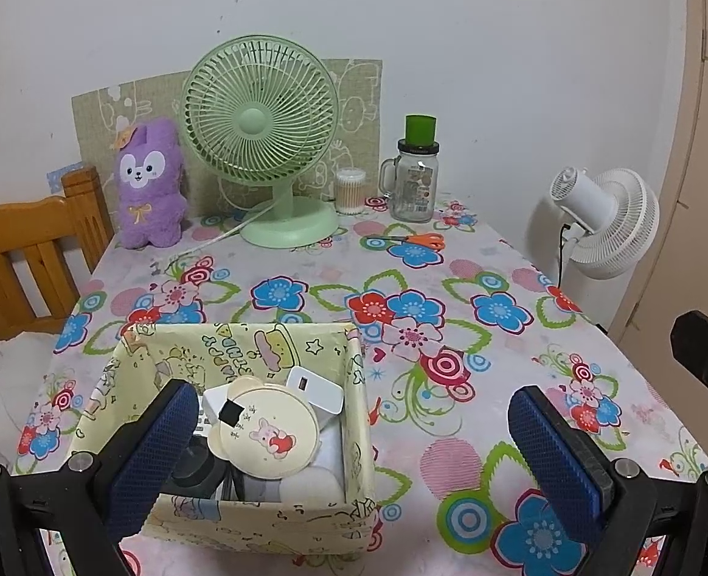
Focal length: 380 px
### Determine the distance from the green desk fan seen at (262,125) to the purple plush bunny seen at (148,182). Roughly is fine. Write numbers in words.
Two hundred fifty-three millimetres

### I want to know how far the green desk fan seen at (262,125) is from the camera. Roughly is fine. Write numbers in words.
Four hundred thirty millimetres

### What's the distance to the floral tablecloth seen at (469,338) from the camera position? Roughly is fine. Write numbers in words.
Four hundred eighteen millimetres

### Would you say the white charger block seen at (314,389) sits under 100 millimetres away from the camera? Reply YES or NO.
NO

### The purple plush bunny seen at (148,182) is how far from the camera? Roughly is fine. Write numbers in words.
Five hundred thirty-seven millimetres

### Depth reading at the yellow cartoon-print fabric box seen at (250,511)? Roughly is fine. Write numbers in words.
One hundred sixty-five millimetres

### Check whether the distance from the camera to the white pedestal fan seen at (612,222) exceeds 1400 millimetres. Reply YES or NO.
NO

### Find the real distance, not the image one, between the white pedestal fan seen at (612,222) and the floral tablecloth seen at (469,338). Roughly is fine. Write numbers in words.
Five hundred eighty-seven millimetres

